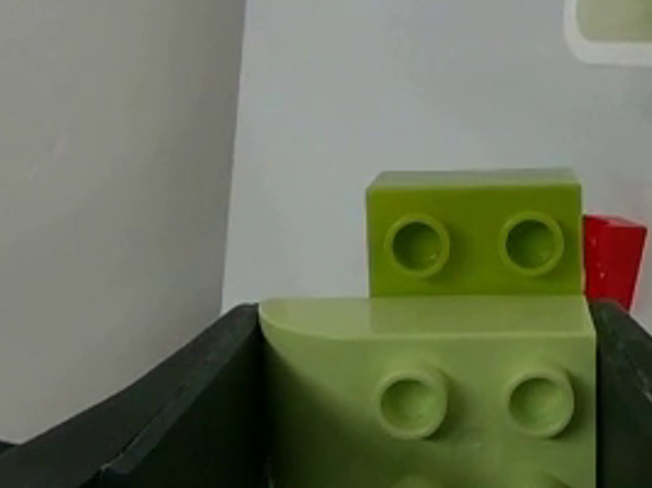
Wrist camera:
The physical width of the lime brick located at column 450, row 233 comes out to 0.02 m.
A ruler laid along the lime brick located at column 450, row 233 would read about 0.03 m.
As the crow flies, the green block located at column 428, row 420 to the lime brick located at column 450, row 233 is 0.03 m.
